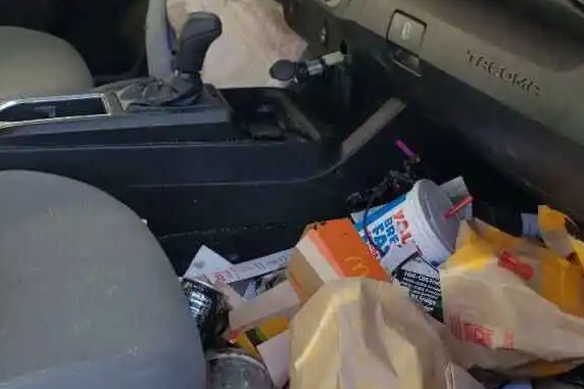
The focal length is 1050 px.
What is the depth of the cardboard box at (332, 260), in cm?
146.0
